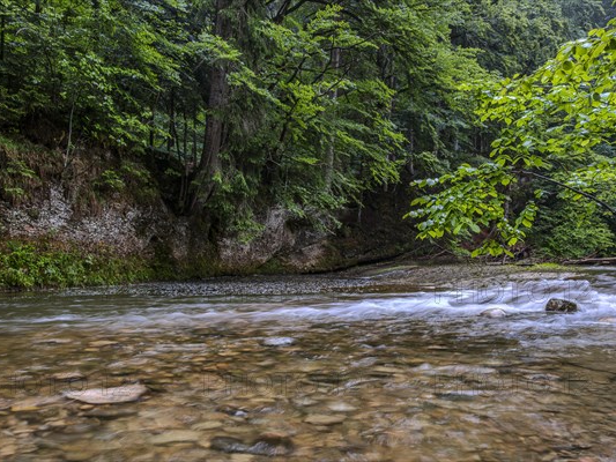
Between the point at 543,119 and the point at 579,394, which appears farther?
the point at 543,119

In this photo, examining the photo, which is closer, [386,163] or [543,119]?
[543,119]

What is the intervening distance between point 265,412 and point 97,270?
8.59m

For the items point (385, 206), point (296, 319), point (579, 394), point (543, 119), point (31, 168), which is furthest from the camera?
point (385, 206)

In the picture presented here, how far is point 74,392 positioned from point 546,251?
2230 centimetres

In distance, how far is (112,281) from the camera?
9.71 m

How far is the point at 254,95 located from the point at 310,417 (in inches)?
384

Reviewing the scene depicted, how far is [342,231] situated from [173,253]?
27.0ft

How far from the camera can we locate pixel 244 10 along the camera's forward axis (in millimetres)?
10890

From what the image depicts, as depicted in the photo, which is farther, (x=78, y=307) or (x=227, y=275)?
(x=227, y=275)

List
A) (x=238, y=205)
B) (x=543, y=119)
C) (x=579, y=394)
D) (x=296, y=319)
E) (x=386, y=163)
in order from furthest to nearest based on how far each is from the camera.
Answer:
(x=386, y=163) → (x=238, y=205) → (x=296, y=319) → (x=543, y=119) → (x=579, y=394)

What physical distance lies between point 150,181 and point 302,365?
391 inches

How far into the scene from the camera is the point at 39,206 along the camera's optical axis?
895cm

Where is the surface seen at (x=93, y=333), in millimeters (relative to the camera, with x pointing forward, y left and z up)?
(4378, 2271, -1081)

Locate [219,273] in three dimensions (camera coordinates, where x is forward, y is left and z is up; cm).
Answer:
(1244, 269, -128)

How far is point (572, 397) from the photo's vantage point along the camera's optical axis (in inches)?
99.6

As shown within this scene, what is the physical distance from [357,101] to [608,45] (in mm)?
13376

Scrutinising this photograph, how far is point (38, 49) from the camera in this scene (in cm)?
842

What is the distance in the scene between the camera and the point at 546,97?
10.5ft

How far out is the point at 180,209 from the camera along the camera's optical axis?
39.5 ft

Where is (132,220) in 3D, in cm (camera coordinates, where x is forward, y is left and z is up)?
(1084, 460, 29)

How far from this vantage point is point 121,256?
10306 millimetres

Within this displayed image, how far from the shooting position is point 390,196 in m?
20.7
